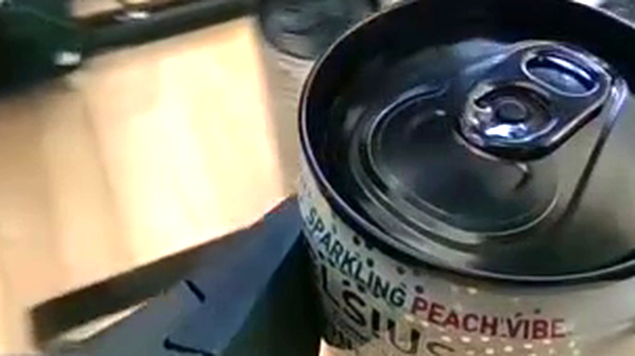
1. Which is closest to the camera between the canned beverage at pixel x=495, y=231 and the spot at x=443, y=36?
Of the canned beverage at pixel x=495, y=231 and the spot at x=443, y=36, the lower depth value goes to the canned beverage at pixel x=495, y=231.
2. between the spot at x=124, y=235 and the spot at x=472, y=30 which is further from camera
Of the pair the spot at x=124, y=235 and the spot at x=472, y=30, the one farther out is the spot at x=124, y=235.
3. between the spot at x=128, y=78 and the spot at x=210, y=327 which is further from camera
Of the spot at x=128, y=78 and the spot at x=210, y=327, the more distant from the viewpoint is the spot at x=128, y=78.
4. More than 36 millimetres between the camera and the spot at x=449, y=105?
Yep.
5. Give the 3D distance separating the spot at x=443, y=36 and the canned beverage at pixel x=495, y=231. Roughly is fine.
distance from the spot at x=443, y=36 to the canned beverage at pixel x=495, y=231 is roughly 34 millimetres
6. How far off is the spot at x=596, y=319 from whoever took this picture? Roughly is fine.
The camera sees the spot at x=596, y=319 at a depth of 70 millimetres.
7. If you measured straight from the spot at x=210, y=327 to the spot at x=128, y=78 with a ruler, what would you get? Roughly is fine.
The segment joining the spot at x=210, y=327 and the spot at x=128, y=78 has a length of 416 millimetres.
